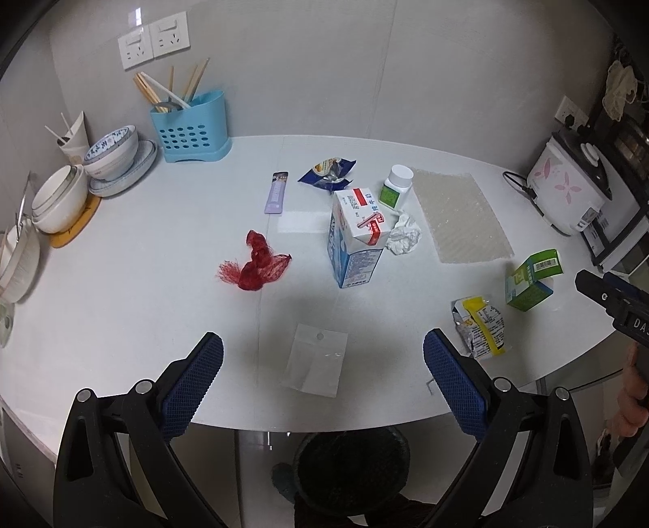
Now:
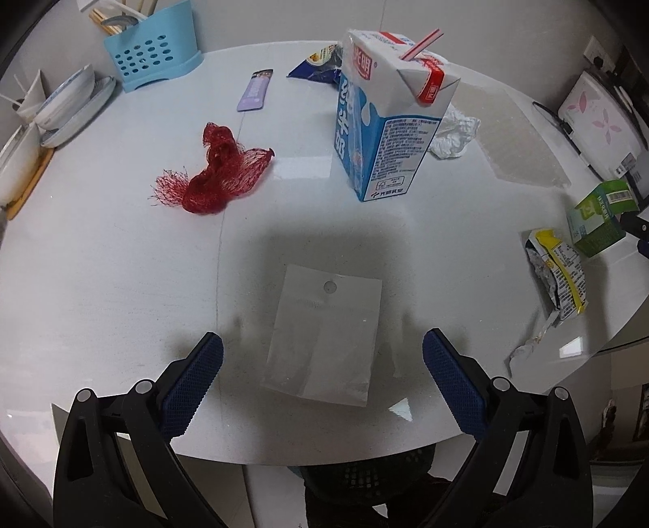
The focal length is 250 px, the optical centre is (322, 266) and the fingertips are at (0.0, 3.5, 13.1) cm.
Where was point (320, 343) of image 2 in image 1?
[313, 364]
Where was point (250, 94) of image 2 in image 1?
[272, 199]
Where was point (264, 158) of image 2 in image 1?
[285, 260]
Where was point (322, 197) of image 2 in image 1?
[318, 284]
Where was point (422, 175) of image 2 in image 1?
[382, 267]
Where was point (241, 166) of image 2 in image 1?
[272, 263]
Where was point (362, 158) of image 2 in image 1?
[340, 267]
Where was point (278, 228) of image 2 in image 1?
[292, 301]
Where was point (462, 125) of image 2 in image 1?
[409, 235]
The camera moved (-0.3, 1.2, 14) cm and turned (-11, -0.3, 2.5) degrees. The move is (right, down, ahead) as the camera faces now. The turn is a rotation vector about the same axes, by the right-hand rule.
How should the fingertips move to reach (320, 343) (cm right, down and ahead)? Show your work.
Same point in image 1: (313, 364)
Lens distortion: too large to triangulate
Estimated depth ≈ 14.3 cm
Right of the camera = (x − centre x) × depth / focal length = (320 − 322) × 14.3 / 250 = -0.1 cm
Down from the camera = (y − centre y) × depth / focal length = (343 − 266) × 14.3 / 250 = 4.4 cm
From the fingertips = (right, down, depth) − fingertips = (-0.1, 4.4, 14.3) − (0.0, 3.5, 13.1) = (-0.1, 0.9, 1.2) cm
If I closed now, would that point be between the fingertips? maybe
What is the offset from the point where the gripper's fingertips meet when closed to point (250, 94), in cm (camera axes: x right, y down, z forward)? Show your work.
Same point in image 1: (272, 199)
Lens distortion: too large to triangulate
Estimated depth ≈ 22.1 cm
Right of the camera ≈ -7.9 cm
Down from the camera ≈ -19.1 cm
From the fingertips = (right, down, depth) − fingertips = (-7.9, -19.1, 22.1) − (0.0, 3.5, 13.1) = (-7.9, -22.6, 9.0) cm
If I closed now, would that point be between the fingertips? no
